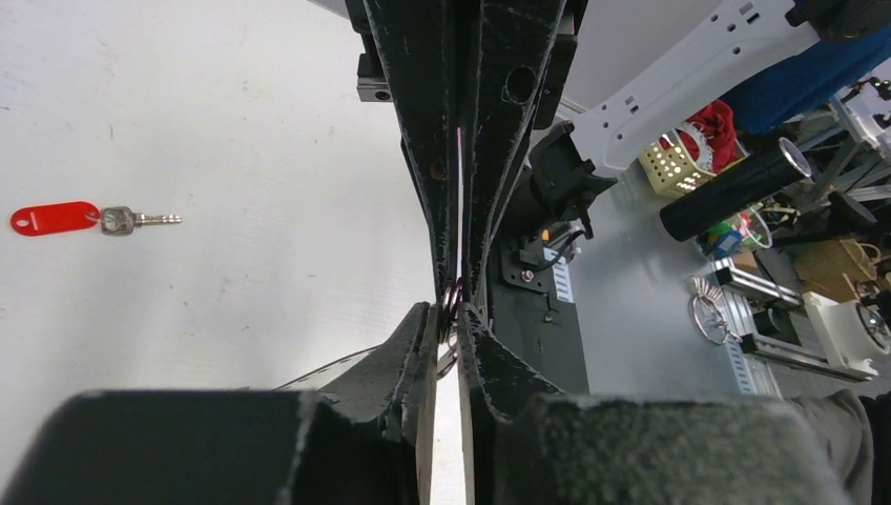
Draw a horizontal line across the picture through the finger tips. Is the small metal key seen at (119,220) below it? No.
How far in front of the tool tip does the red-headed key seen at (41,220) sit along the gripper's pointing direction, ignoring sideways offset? 0.140 meters.
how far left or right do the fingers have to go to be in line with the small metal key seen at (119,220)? 0.253 meters to the left.
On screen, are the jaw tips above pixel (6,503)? Yes.
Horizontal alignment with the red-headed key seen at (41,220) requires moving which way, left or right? Left.
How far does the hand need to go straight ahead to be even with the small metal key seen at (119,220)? 0.159 meters.
